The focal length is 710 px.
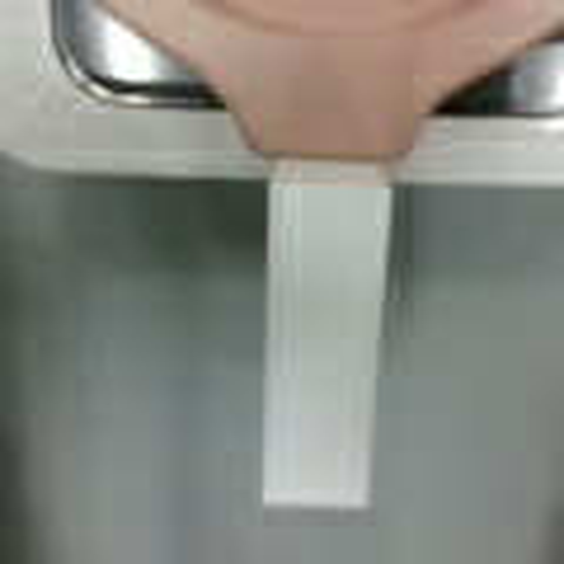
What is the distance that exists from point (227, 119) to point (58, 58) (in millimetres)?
36

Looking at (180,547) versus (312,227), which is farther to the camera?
(180,547)

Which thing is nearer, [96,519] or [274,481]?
[274,481]

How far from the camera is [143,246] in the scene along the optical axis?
0.627ft

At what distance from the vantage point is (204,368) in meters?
0.20

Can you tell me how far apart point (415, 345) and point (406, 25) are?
9.4 centimetres

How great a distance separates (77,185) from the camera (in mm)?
186

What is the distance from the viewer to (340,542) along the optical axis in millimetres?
220

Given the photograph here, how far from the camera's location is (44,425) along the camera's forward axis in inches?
8.15

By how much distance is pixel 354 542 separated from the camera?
0.720 ft

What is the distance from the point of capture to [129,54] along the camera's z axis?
0.479ft

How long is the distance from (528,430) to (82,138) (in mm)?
143

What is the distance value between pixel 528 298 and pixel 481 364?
0.02 meters

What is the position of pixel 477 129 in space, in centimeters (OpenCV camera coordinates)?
(3.6, -3.7, 15.0)

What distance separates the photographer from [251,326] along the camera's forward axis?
19.7cm

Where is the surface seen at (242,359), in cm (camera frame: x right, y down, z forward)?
(-1.8, 1.6, 20.0)

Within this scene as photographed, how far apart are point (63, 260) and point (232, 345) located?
51 mm

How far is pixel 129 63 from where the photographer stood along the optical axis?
14.6 centimetres

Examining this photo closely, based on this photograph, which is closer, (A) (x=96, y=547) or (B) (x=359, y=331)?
(B) (x=359, y=331)

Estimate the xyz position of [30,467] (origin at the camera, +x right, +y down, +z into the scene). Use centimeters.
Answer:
(-8.0, 4.8, 21.1)

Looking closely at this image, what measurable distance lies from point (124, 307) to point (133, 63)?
0.07 m
